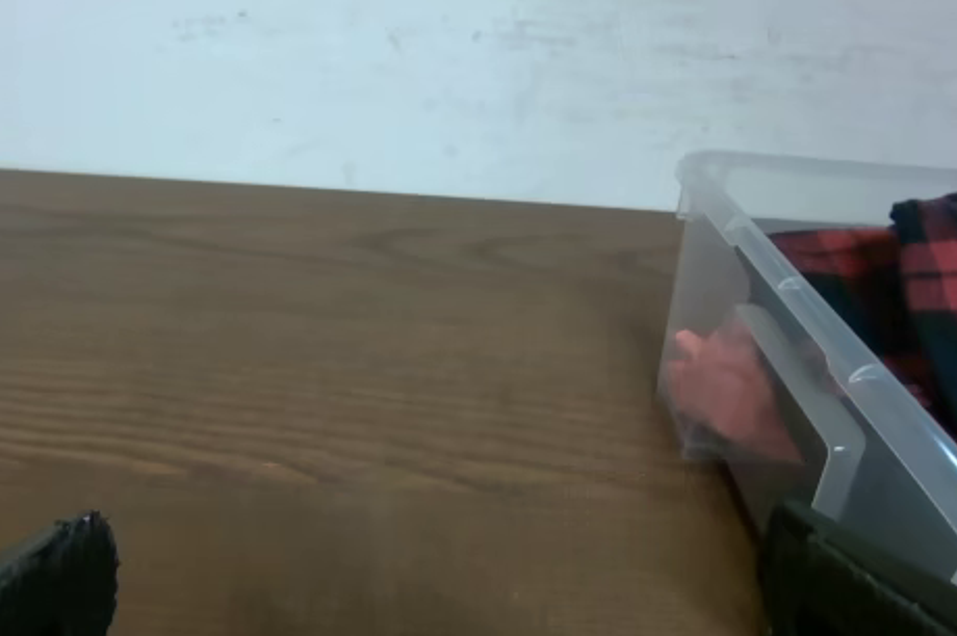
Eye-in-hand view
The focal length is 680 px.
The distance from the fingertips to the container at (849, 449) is 18 cm.
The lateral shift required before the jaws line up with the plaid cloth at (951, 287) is 19 cm right.
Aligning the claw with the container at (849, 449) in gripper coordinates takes 14 cm right and 7 cm down.
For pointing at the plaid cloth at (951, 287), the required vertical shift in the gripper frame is down.
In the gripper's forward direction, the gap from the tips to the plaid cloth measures 15 cm.
